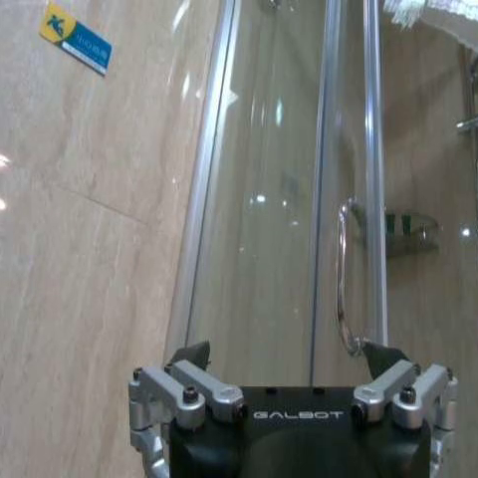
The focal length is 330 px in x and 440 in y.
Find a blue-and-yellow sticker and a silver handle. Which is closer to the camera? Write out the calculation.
Blue-and-yellow sticker: at (61, 29), depth ~ 66.7 cm
Silver handle: at (353, 343), depth ~ 41.1 cm
Comparison: 41.1 < 66.7
Closer to the camera: silver handle
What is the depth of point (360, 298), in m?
0.425
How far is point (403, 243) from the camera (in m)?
1.259
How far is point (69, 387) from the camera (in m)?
0.584
